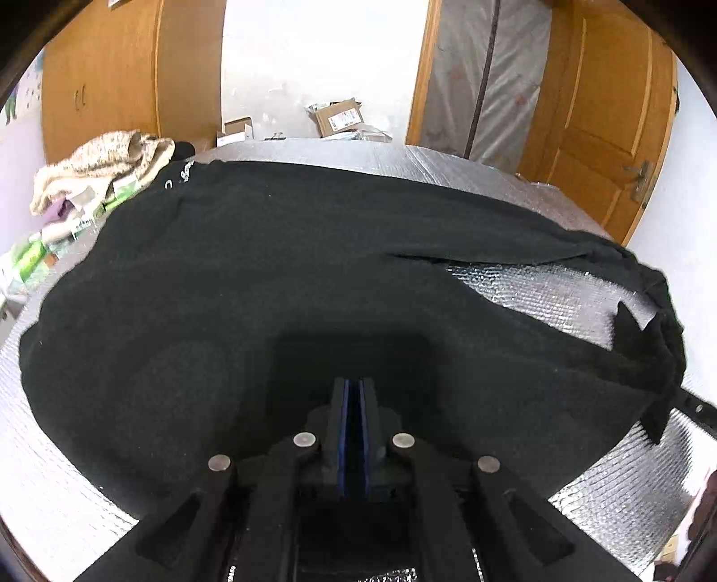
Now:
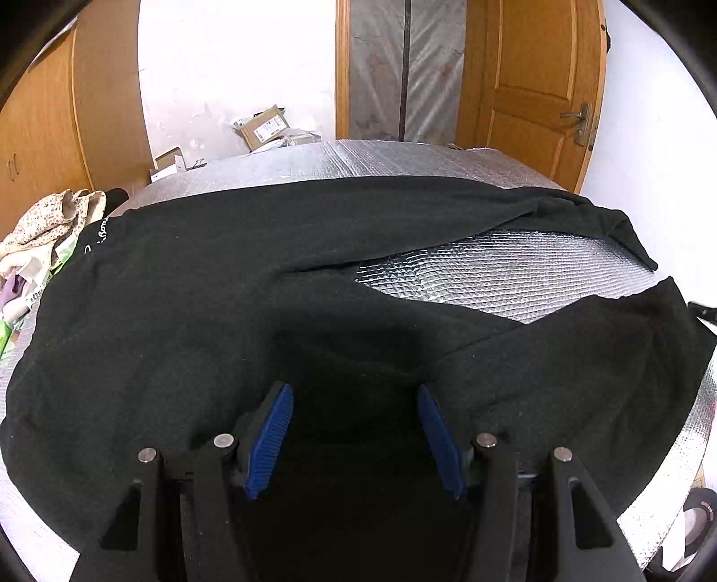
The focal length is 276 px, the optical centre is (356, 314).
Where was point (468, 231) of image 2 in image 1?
[534, 258]
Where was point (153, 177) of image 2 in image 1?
[220, 140]
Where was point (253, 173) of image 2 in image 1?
[339, 157]
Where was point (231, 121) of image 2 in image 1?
[306, 104]
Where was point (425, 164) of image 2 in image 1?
[498, 188]
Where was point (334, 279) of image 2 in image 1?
[434, 269]
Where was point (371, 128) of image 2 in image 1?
[440, 140]
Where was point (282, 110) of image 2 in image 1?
[359, 104]
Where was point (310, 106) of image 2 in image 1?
[386, 106]
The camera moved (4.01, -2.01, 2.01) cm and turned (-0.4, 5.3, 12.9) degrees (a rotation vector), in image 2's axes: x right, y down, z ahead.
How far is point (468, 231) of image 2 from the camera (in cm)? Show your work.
Match in image 1: (534, 258)
Lens distortion: too large to triangulate
Estimated depth ≈ 21.7 cm
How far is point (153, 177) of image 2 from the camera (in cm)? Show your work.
Match in image 1: (220, 140)
Lens distortion: too large to triangulate
Estimated depth ≈ 93.4 cm
